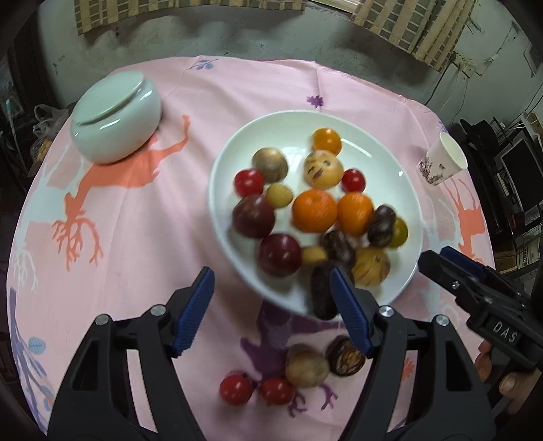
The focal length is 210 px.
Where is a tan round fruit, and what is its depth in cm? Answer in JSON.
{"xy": [280, 195], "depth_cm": 20.3}
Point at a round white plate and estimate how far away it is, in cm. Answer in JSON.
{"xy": [287, 130], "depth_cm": 25.3}
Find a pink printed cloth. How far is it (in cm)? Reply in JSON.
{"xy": [110, 239], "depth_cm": 17.5}
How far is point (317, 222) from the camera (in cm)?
19.1
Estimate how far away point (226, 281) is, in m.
0.186
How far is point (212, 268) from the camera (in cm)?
19.0
